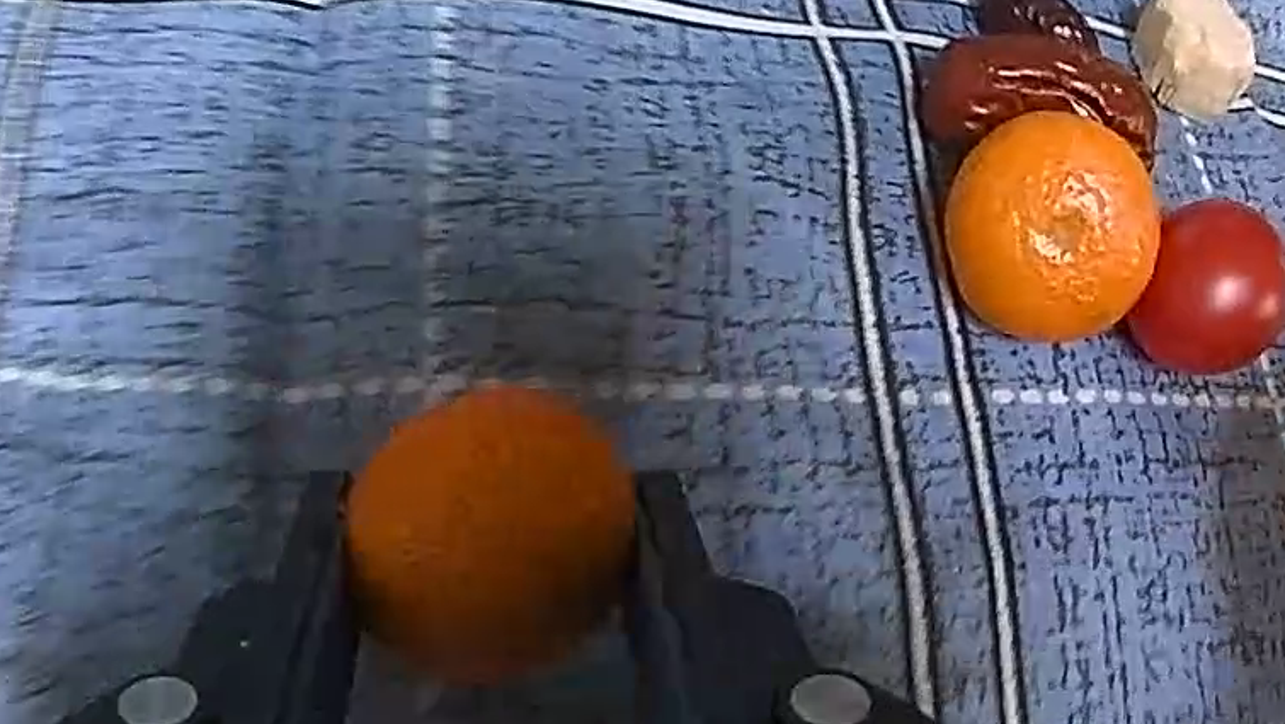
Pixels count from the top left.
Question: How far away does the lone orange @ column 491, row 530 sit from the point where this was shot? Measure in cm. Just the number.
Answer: 9.6

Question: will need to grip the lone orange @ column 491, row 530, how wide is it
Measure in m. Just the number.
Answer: 0.031

